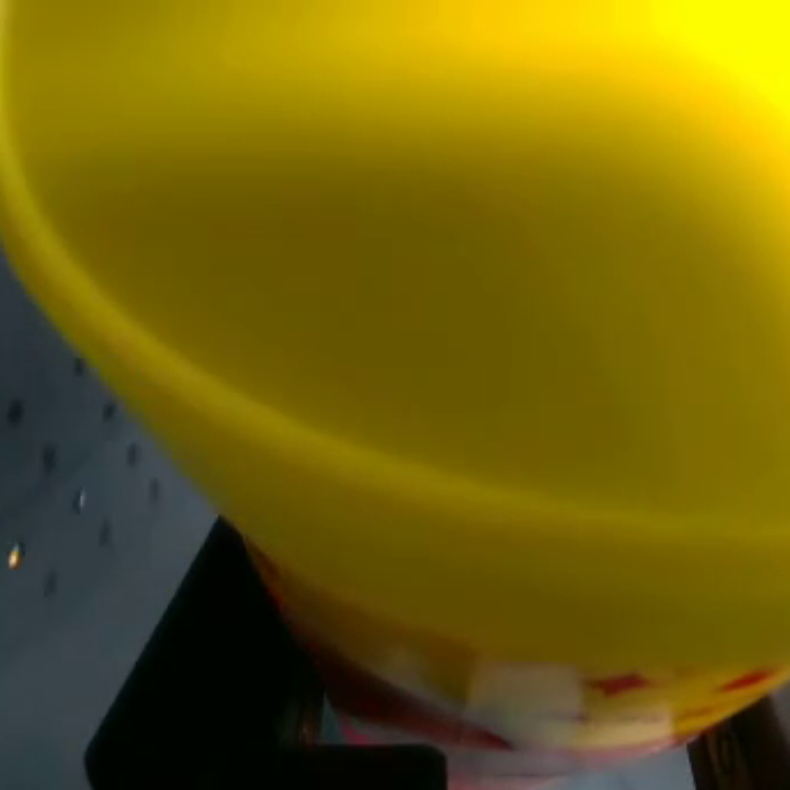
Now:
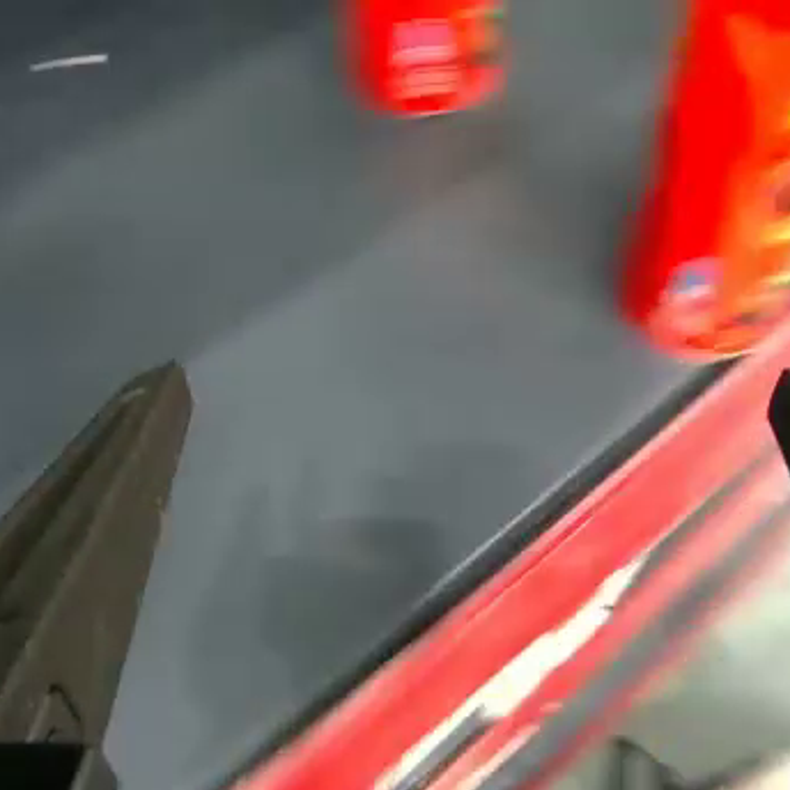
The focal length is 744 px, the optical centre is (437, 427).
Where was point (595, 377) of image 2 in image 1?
out of view
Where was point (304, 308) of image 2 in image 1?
out of view
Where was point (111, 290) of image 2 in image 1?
out of view
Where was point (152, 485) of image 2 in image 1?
on the gripper
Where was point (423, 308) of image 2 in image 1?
out of view
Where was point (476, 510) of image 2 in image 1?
out of view
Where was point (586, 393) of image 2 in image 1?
out of view
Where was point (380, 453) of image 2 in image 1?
out of view
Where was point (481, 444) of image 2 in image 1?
out of view
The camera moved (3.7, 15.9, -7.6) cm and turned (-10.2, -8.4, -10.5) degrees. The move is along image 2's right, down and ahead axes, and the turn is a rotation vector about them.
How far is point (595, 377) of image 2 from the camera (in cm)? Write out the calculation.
In image 1: out of view, so can't triangulate
Depth ≈ 27.7 cm
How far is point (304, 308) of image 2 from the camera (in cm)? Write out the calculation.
In image 1: out of view, so can't triangulate
Depth ≈ 30.9 cm
